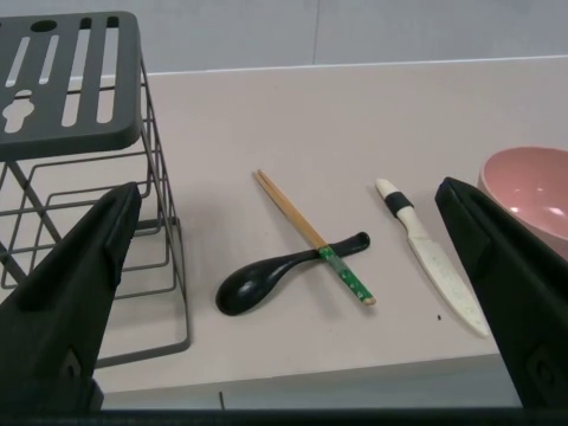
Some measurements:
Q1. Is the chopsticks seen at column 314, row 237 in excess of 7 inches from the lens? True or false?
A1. true

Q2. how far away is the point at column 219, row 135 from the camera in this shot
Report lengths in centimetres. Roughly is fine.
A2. approx. 54 centimetres

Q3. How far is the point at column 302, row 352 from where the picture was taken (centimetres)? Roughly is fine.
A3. approx. 30 centimetres

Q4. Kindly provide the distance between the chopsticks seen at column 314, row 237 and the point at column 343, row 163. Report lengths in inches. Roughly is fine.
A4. approx. 6 inches

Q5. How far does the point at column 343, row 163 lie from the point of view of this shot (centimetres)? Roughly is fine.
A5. approx. 50 centimetres

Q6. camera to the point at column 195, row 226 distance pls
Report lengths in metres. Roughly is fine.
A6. approx. 0.40 metres

